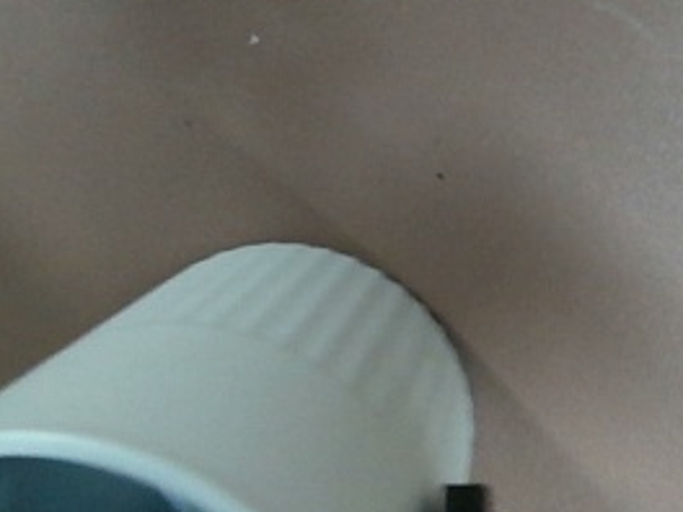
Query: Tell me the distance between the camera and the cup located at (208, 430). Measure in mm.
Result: 123
